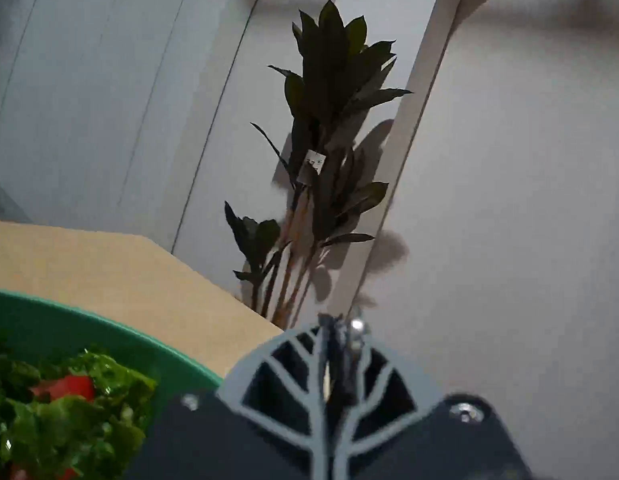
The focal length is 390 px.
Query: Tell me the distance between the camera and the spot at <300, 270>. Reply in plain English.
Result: Roughly 159 cm from the viewpoint.
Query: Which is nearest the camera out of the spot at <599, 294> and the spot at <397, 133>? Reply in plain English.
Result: It looks like the spot at <599, 294> is nearer.
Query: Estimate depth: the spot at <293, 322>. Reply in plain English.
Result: Close to 162 cm.
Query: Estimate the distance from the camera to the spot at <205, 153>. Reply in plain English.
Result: 234 cm from the camera.
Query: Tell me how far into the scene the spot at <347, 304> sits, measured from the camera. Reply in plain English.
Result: Estimated at 165 cm.
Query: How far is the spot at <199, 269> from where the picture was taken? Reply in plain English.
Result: About 229 cm.
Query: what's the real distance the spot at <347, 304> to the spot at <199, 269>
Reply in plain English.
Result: It comes to 103 cm.
